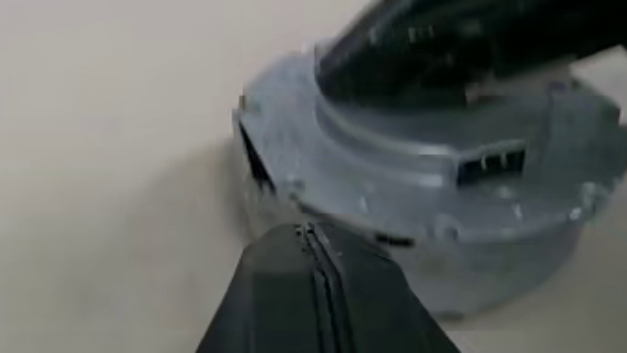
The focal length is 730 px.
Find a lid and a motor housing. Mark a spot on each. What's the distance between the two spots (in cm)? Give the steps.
Lid: at (436, 140), depth ≈ 16.4 cm
Motor housing: at (484, 265), depth ≈ 15.6 cm
Gap across the image ≈ 2.9 cm
Depth gap = 16.4 - 15.6 = 0.8 cm
Total distance = √(gap across the image² + depth gap²) = √(2.9² + 0.8²) = 3.0 cm
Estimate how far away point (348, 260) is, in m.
0.082
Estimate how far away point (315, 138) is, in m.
0.177
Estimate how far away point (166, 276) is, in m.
0.183
